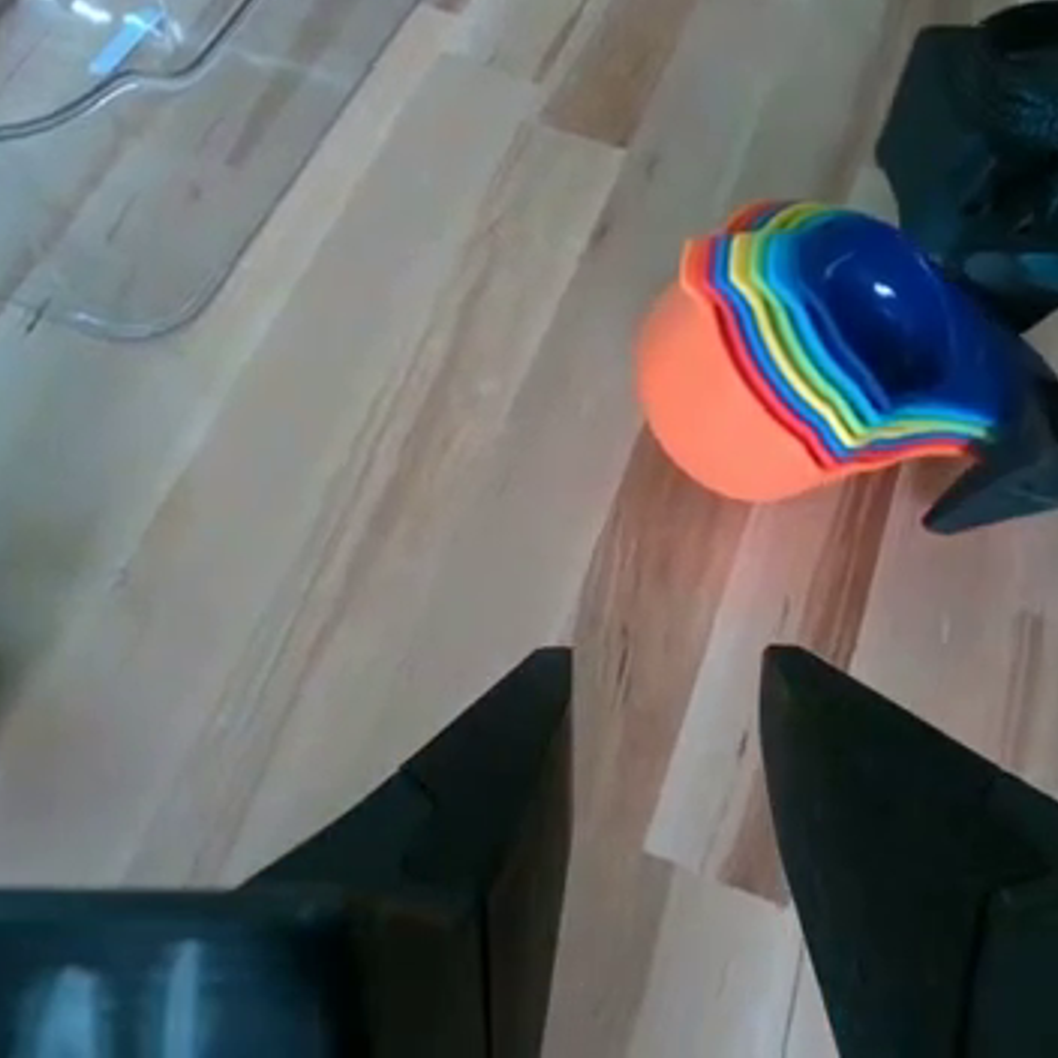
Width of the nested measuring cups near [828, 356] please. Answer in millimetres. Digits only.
100
